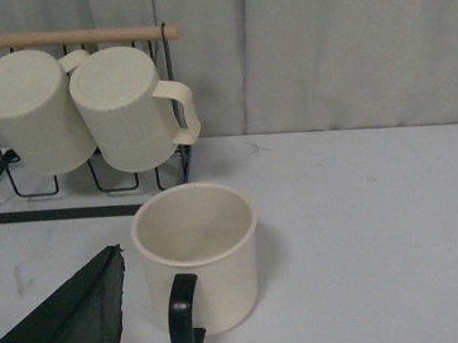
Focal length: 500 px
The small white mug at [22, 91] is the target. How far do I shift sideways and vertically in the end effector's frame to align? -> 21.0 centimeters to the left; 10.3 centimeters down.
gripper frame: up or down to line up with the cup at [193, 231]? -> Down.
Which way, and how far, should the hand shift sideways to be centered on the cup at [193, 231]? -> 7.3 centimeters to the left.
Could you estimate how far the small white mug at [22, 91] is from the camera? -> 40.8 centimeters.
